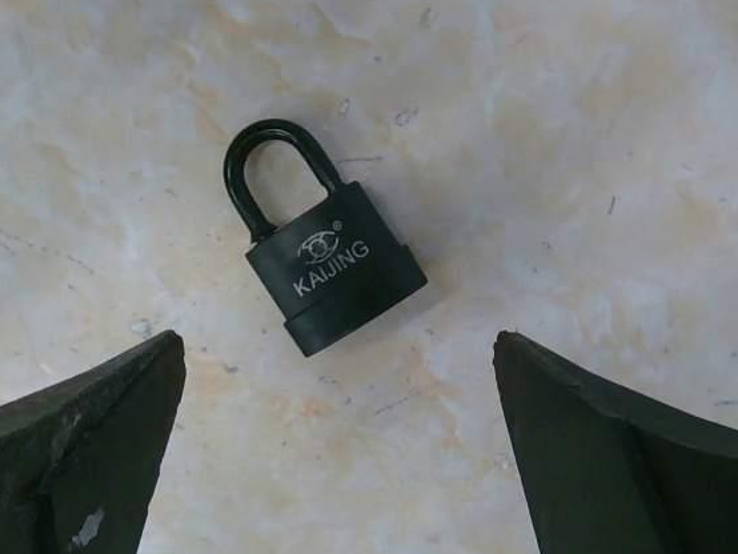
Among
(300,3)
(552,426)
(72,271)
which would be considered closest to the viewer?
(552,426)

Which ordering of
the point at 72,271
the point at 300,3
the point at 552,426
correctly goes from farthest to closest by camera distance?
the point at 72,271, the point at 300,3, the point at 552,426

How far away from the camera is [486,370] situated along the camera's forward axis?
0.744 feet

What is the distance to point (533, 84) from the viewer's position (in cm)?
20.6

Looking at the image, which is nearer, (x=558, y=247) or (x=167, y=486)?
(x=558, y=247)

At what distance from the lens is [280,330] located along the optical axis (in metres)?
0.226

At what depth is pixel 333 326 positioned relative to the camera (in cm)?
19.6

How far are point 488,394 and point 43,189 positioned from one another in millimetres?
211

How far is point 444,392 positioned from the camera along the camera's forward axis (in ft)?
0.751

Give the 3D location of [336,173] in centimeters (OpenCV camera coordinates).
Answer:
(-1.3, -4.0, 20.2)

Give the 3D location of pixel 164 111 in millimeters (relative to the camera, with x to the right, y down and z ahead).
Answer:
(-84, -68, 211)

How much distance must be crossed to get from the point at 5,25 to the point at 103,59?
1.67 inches

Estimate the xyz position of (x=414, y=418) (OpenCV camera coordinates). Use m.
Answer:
(0.020, 0.063, 0.231)

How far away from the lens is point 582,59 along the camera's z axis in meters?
0.204

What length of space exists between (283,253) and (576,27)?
0.470 feet

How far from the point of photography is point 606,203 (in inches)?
8.39

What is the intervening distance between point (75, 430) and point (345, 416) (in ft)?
0.502

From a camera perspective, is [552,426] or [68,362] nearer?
[552,426]

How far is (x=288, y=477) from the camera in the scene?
0.781 feet

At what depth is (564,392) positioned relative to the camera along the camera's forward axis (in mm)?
104

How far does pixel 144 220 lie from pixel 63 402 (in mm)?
143

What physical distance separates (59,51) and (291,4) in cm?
9.8
